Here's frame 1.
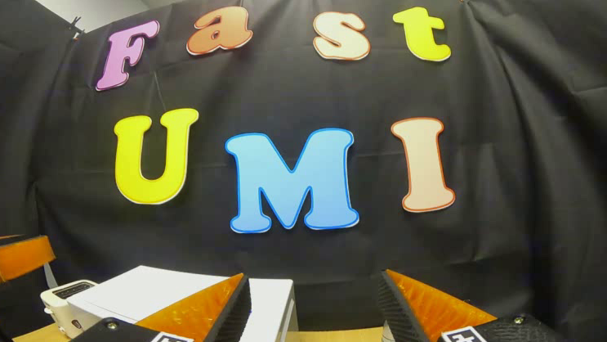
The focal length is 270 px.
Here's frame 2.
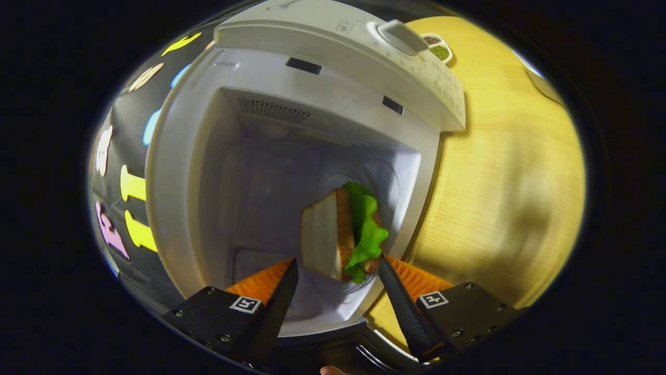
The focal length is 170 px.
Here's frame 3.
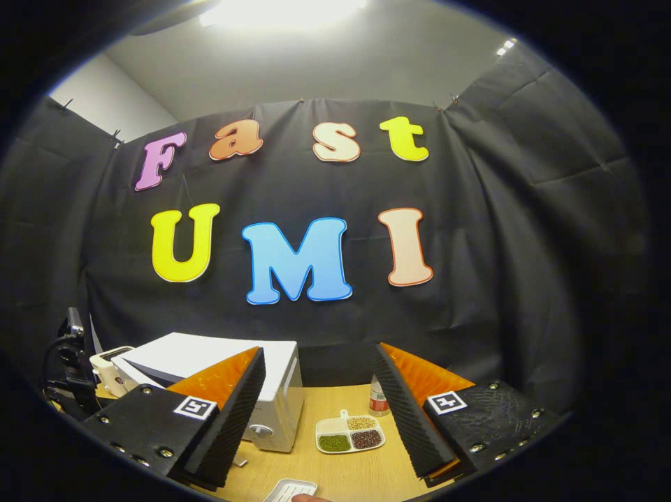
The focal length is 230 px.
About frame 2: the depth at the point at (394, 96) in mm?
roughly 97 millimeters
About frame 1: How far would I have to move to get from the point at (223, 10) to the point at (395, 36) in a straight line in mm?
roughly 604 millimeters
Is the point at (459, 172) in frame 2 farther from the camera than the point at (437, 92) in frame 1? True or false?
false
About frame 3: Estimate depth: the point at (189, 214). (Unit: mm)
roughly 675 millimeters
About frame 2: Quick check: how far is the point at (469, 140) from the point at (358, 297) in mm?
roughly 265 millimeters
